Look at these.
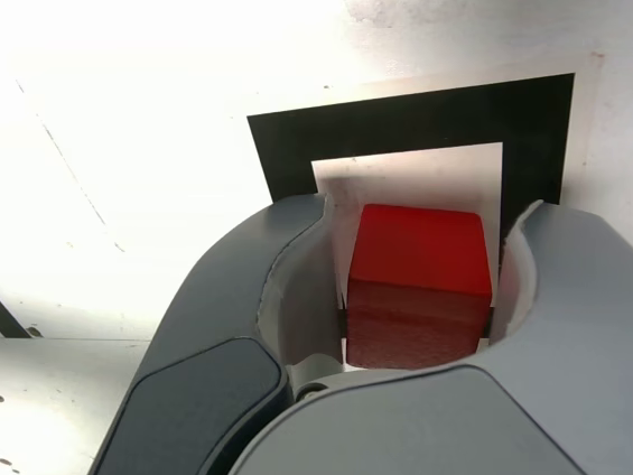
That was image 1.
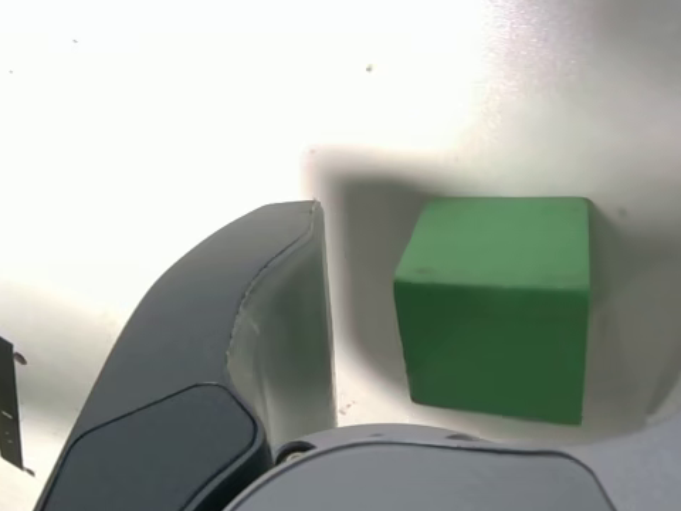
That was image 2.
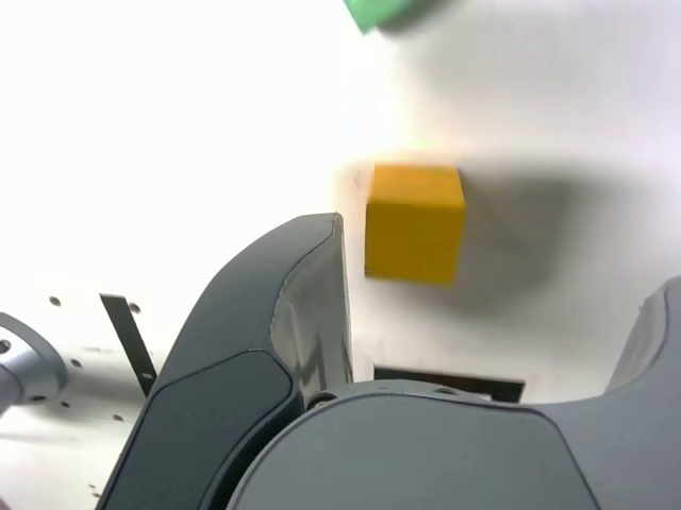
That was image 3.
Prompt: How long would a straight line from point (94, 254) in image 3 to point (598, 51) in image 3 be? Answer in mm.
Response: 292 mm.

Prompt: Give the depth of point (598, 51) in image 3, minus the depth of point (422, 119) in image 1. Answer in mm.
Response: 29 mm.

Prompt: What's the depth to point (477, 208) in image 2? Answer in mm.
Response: 146 mm.

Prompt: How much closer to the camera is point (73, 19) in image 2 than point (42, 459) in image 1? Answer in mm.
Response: 197 mm.

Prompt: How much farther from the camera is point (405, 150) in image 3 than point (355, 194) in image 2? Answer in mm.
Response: 33 mm.

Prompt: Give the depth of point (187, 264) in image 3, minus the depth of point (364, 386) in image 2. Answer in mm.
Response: 50 mm.

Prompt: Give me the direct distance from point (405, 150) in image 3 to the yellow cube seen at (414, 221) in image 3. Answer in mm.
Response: 43 mm.

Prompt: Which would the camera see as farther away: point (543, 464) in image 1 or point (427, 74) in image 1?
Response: Point (427, 74) in image 1.

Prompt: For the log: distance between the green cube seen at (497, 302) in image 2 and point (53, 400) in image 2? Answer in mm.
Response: 274 mm.

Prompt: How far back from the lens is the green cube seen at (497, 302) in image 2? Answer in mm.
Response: 119 mm.

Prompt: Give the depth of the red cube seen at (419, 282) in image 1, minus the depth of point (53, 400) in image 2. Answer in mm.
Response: -178 mm.

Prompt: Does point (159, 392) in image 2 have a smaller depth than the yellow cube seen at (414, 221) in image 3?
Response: Yes.

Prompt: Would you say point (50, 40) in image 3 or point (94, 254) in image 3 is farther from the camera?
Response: Point (94, 254) in image 3.

